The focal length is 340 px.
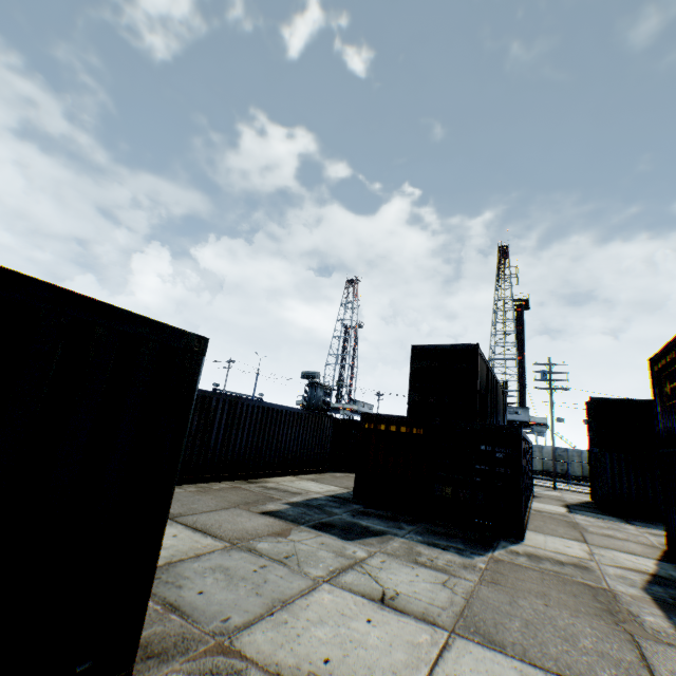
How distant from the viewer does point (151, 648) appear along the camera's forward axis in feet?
10.8

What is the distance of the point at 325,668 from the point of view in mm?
3322

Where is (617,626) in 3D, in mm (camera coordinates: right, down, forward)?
(4078, 4217, 4934)

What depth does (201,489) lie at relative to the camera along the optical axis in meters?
10.3

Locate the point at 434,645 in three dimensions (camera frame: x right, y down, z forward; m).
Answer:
(1.12, 3.56, 3.91)

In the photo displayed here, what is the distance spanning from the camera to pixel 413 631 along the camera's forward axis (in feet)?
13.6

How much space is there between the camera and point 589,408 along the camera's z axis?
2011 cm

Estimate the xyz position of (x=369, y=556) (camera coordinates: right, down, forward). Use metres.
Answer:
(0.60, 4.20, 6.52)

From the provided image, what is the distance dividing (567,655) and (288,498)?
804 cm

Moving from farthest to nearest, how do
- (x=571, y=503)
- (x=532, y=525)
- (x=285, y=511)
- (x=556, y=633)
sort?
(x=571, y=503), (x=532, y=525), (x=285, y=511), (x=556, y=633)

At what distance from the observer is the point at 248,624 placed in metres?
3.86

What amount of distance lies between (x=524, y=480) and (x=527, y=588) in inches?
255

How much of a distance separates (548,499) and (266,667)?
2073cm

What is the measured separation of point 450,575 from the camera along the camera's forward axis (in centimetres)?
609

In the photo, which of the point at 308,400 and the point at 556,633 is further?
the point at 308,400

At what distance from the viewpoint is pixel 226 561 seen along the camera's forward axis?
5.47 metres

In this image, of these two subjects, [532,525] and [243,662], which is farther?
[532,525]

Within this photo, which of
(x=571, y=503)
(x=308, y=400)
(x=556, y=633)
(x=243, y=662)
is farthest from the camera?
(x=308, y=400)

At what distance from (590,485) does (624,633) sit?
2012 cm

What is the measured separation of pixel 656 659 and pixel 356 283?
75312 millimetres

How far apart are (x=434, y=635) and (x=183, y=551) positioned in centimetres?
404

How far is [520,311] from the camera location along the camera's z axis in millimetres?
52844

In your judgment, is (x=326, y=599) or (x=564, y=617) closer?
(x=326, y=599)
